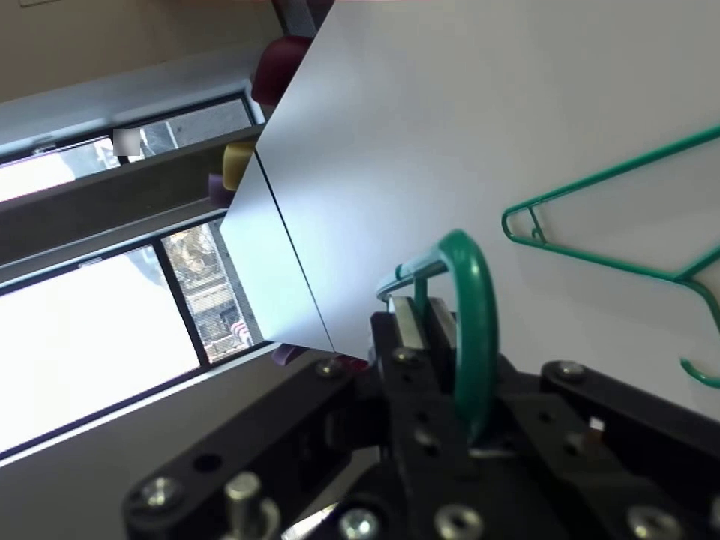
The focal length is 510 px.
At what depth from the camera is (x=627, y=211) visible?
1.785 ft

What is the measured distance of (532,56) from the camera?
1.881ft

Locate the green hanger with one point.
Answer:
[475, 337]

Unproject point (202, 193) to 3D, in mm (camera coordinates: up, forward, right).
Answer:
(501, 3298, -1040)

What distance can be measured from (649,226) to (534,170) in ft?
0.49

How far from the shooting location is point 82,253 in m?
3.07

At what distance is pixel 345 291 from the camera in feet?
4.63

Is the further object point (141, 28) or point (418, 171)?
point (141, 28)

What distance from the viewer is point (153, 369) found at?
3386 mm

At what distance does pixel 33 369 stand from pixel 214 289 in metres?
1.24

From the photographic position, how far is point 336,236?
51.81 inches

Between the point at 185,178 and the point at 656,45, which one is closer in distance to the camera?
the point at 656,45

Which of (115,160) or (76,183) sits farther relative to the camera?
(115,160)

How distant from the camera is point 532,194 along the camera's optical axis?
65.0 centimetres

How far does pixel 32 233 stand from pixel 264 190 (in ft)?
6.56

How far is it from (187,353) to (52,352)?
0.85 metres

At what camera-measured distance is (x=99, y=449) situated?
305.5 centimetres

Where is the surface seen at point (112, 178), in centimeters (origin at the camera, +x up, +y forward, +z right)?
(57.1, 306.1, -153.7)
